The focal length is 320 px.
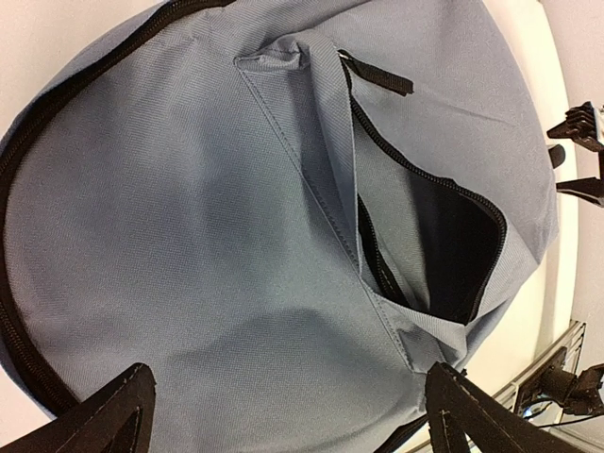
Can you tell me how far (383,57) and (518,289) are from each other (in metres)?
0.173

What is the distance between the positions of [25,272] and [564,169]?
70.5cm

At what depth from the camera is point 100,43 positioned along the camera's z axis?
0.112m

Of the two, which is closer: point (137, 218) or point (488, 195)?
point (137, 218)

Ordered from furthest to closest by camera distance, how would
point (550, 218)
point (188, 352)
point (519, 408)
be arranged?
1. point (519, 408)
2. point (550, 218)
3. point (188, 352)

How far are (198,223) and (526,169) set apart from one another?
21.0 centimetres

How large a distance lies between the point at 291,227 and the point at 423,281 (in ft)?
0.284

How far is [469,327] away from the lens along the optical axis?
0.668 ft

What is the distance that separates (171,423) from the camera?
143 mm

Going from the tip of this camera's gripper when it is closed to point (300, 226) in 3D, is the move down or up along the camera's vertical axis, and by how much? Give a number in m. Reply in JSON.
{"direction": "up", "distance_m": 0.048}

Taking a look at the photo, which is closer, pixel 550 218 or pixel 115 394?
pixel 115 394

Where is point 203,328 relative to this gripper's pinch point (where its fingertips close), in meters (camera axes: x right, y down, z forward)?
(-0.049, 0.006, 0.067)

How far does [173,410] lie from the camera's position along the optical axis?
0.146 m

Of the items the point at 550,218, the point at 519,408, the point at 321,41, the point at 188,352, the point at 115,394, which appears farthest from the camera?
the point at 519,408

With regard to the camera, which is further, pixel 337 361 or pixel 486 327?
pixel 486 327

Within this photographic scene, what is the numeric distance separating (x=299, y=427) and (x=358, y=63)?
202 millimetres

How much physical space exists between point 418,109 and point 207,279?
0.149 m

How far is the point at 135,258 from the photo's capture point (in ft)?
0.477

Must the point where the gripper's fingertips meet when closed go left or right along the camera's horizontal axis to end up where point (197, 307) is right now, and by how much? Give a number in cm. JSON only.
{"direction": "left", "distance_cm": 5.1}

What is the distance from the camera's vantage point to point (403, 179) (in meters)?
0.170

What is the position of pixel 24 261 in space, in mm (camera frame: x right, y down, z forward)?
(-118, 18, 105)

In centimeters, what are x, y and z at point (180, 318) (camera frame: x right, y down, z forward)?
(-5.9, 5.1, 15.6)

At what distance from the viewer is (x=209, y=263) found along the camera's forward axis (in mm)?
162

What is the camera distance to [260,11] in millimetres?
141

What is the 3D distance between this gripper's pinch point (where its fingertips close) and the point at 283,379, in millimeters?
82

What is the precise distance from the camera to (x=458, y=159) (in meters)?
0.170

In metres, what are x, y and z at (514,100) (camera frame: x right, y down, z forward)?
(0.154, -0.084, 0.177)
